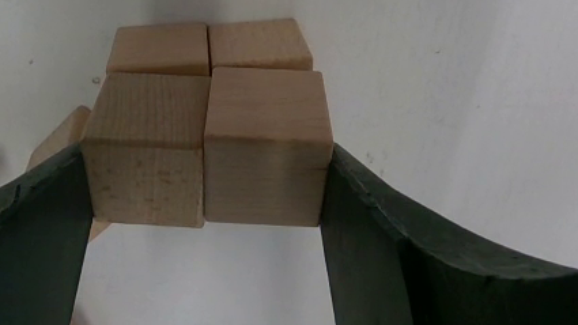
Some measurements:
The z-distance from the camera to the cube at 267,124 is 13.1 cm.
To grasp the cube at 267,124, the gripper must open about 3.1 cm.
